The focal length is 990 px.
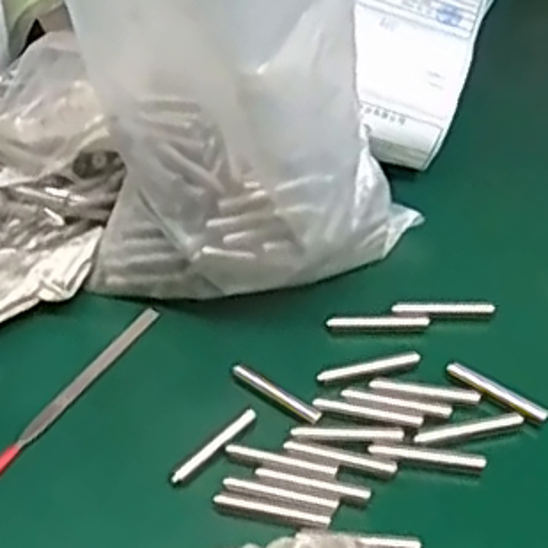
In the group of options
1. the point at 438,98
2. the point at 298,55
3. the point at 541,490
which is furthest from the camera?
the point at 438,98

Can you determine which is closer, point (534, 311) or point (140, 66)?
point (140, 66)

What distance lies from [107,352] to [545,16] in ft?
1.72

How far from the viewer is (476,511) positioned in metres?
0.42

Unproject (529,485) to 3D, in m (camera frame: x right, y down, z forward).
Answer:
(0.108, 0.089, 0.430)

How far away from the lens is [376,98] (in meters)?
0.54

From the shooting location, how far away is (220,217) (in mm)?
446

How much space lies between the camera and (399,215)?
55.2cm

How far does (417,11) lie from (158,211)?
215 millimetres

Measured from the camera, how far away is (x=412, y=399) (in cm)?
45.4

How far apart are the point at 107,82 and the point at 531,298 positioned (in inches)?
9.18

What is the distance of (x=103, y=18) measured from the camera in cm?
41.1

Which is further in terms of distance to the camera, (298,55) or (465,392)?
(465,392)

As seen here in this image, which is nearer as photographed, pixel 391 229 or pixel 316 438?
pixel 316 438

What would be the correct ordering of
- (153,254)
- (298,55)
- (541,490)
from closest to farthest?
(298,55)
(541,490)
(153,254)

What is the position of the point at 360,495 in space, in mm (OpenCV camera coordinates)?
(36, 92, 419)

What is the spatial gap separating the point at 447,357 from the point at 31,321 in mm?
205

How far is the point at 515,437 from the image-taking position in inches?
17.41

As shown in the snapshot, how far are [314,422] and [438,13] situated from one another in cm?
26.5

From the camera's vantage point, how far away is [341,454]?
43.4cm

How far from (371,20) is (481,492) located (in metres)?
0.27

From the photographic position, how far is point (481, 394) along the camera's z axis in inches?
17.96

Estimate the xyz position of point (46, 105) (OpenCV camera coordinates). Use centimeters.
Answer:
(-11.8, -8.8, 51.1)
